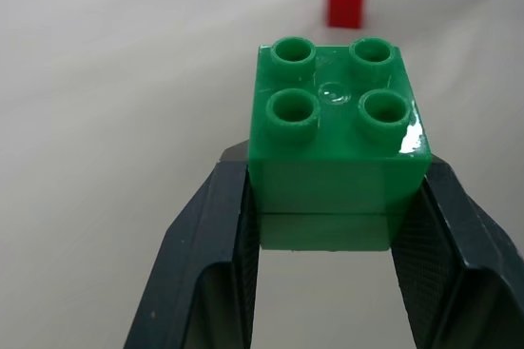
gripper aperture needed for the studded green brick at (335, 125), in centimeters? Just the number.

3.3

